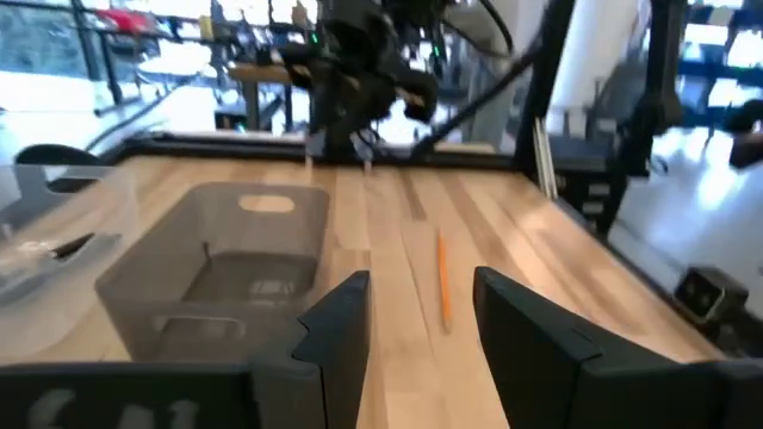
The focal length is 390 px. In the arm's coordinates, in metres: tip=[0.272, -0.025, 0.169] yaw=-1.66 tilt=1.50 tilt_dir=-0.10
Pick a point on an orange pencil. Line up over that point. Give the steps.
Orange pencil: at (441, 242)
Where the gripper would land: below the image
Error right in the image ~ 0.077 m
Error up in the image ~ 0.349 m
Image right, in the arm's axes = (cos(yaw), sin(yaw)) = (cos(-1.66), sin(-1.66)) = (-0.089, -0.996)
Image up, in the arm's axes = (-sin(yaw), cos(yaw)) = (0.996, -0.089)
Move = error right * image right + error up * image up = 0.077 * (-0.089, -0.996) + 0.349 * (0.996, -0.089) = (0.341, -0.108) m
Goal = tip + move = (0.272, -0.025) + (0.341, -0.108) = (0.613, -0.133) m
Distance to move = sqrt(0.341**2 + (-0.108)**2) = 0.358 m
Lined up before the move (within 0.02 m)? 0.358 >= 0.02, so no
